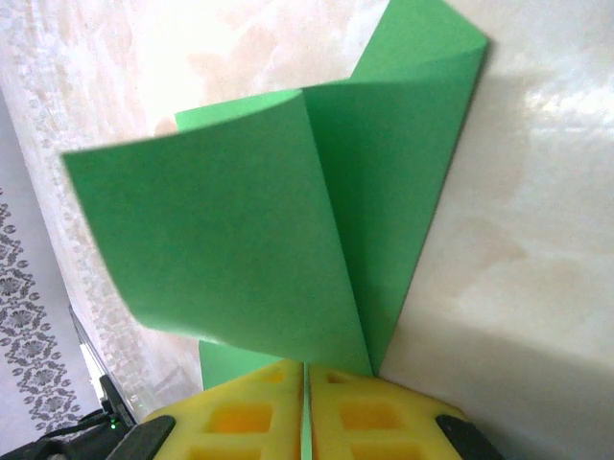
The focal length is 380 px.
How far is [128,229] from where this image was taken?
0.052 metres

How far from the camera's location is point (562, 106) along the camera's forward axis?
0.136 ft

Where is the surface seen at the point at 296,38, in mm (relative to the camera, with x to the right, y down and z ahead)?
(-2, -36, 69)

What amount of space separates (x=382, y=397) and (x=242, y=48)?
77mm

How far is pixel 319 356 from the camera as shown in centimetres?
7.4

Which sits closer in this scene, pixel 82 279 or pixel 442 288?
pixel 442 288

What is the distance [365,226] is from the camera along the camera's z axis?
0.210 feet

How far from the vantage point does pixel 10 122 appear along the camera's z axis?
0.533m

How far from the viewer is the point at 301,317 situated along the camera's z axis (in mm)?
67

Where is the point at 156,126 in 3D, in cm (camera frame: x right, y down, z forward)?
(-5.2, -3.7, 13.0)

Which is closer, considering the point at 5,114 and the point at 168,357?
the point at 168,357

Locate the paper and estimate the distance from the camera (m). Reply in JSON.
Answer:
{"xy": [230, 231], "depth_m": 0.056}

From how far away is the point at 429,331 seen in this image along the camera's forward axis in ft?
0.213

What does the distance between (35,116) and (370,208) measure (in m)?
0.382

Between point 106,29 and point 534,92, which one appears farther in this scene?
point 106,29

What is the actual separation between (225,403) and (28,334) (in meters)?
0.724

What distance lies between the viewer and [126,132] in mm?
156

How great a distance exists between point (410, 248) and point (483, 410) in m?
0.029
